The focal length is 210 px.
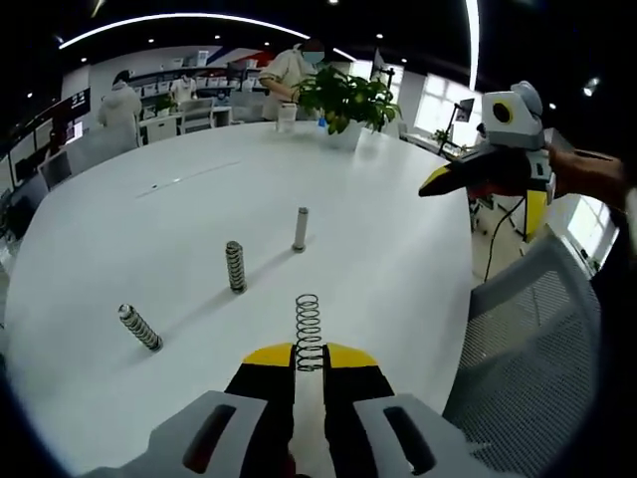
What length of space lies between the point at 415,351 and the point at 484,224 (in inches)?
140.95

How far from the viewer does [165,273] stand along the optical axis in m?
0.198

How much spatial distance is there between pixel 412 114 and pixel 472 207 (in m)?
3.421

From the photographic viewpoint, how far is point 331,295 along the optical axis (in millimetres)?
217

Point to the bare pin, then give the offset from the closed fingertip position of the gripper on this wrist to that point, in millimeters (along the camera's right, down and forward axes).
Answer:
(301,227), offset (-17, -83, 125)

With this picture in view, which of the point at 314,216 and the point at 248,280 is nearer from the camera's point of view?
the point at 248,280

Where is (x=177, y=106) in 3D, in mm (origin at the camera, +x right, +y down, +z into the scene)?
(-2143, -2270, 2242)

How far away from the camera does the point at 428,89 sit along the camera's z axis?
3571 millimetres

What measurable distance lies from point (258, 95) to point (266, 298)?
2.737m

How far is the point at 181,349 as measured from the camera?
14.2cm

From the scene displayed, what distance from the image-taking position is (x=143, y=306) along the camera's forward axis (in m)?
0.160

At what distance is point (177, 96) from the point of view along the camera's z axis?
8.476 ft

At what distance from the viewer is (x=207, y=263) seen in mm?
222

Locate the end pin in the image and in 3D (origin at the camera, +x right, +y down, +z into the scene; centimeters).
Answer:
[140,327], at (-12.9, 5.9, 11.1)

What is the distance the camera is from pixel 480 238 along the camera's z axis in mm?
2129

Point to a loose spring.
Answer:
(310, 330)

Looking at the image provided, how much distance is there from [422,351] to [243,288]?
0.638 feet

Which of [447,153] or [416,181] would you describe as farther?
[447,153]

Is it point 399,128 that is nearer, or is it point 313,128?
point 313,128

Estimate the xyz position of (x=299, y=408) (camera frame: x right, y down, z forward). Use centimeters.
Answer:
(-1.0, 12.1, 12.6)
